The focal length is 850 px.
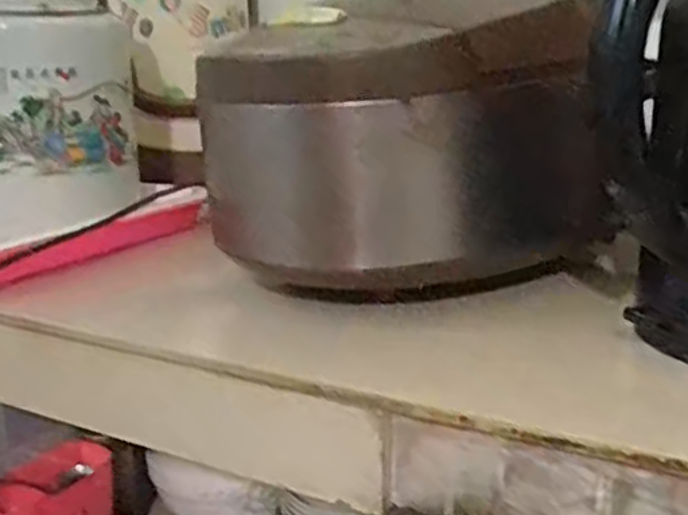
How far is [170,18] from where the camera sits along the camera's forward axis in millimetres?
976

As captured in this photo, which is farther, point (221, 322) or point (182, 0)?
point (182, 0)

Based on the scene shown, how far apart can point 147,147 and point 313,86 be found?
51.3 centimetres

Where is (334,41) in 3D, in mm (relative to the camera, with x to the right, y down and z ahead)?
(-6, -135, 533)

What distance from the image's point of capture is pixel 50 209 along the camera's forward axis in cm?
76.9

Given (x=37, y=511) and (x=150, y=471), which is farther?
(x=150, y=471)

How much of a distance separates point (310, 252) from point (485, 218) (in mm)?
128

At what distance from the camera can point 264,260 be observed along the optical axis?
62.0 cm

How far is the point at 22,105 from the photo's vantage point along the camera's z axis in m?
0.757

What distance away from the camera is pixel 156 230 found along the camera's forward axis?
31.12 inches

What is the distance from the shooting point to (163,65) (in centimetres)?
98.9

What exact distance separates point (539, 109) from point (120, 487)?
669mm

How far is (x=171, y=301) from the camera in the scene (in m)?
0.821

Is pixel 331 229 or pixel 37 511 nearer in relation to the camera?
pixel 331 229

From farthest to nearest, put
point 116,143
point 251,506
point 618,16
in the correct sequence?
point 251,506
point 116,143
point 618,16

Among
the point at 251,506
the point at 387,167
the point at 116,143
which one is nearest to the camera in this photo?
the point at 387,167

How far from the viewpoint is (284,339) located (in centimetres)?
82.5

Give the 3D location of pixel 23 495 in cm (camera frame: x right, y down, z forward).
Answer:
(-33.7, 25.0, 87.8)

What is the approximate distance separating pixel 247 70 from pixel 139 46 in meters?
0.486

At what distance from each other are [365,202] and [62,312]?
1.038 ft

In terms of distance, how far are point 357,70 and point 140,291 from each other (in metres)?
0.366

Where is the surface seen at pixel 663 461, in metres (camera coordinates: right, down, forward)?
(0.141, 0.090, 0.378)

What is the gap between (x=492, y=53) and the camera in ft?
1.794
